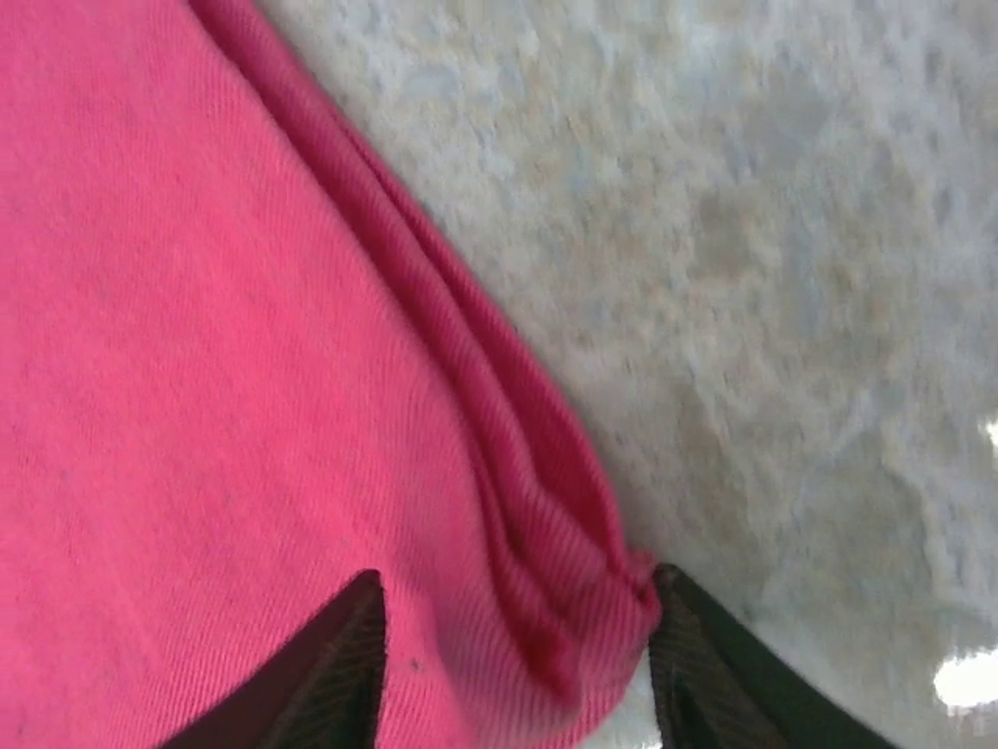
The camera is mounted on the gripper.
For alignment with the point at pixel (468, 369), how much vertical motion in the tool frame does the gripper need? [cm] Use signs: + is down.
-3.2

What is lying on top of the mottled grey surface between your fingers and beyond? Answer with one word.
Fabric

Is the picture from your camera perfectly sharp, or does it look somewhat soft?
It looks somewhat soft and a little blurry.

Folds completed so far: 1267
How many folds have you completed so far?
I have completed 1267 folds so far.

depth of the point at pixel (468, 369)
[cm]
9.7

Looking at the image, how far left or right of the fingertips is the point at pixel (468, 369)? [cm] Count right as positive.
-0.8

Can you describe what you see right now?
I see folded pink fabric lying on a mottled grey surface, with the dark tips of my gripper at the bottom of the view.

